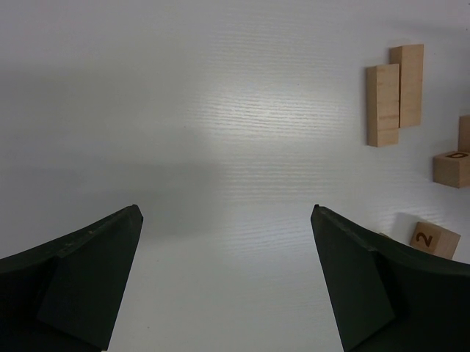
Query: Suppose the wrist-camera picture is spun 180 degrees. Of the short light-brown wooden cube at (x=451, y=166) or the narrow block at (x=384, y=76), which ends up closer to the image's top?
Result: the short light-brown wooden cube
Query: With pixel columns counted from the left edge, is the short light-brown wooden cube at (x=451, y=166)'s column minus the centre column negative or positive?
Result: positive
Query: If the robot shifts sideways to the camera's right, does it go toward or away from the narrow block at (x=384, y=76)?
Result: toward
